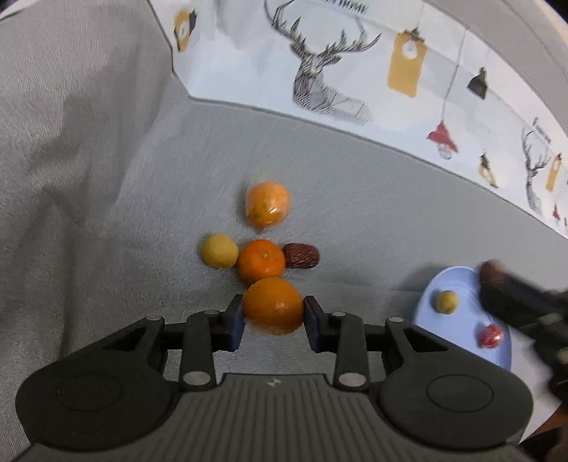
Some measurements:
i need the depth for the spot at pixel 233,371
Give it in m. 0.178 meters
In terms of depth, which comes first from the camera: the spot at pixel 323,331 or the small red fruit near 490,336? the spot at pixel 323,331
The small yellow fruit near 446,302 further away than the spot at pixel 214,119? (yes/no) no
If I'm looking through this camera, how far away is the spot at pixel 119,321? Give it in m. 0.169 meters
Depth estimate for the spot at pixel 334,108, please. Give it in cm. 34.2 centimeters
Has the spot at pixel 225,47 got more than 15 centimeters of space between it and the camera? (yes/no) yes
